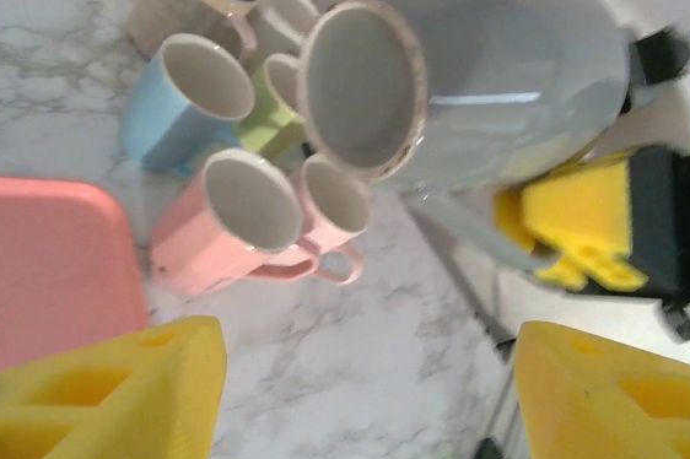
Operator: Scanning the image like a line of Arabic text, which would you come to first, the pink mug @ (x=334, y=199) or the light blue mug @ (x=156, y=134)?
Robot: the pink mug
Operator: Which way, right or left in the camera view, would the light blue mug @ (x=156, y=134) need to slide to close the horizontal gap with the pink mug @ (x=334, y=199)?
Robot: right
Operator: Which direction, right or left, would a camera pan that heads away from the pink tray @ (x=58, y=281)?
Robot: right
